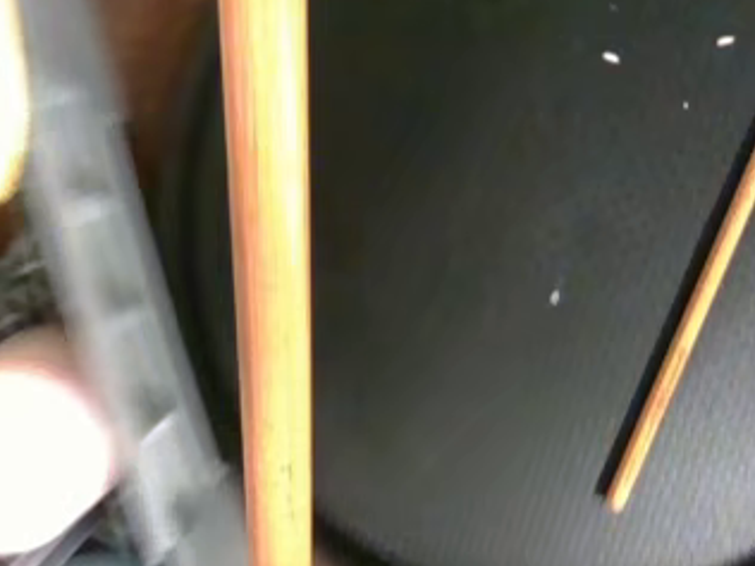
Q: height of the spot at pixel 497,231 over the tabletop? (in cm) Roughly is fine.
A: 0 centimetres.
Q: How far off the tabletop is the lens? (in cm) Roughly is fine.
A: 34 centimetres.
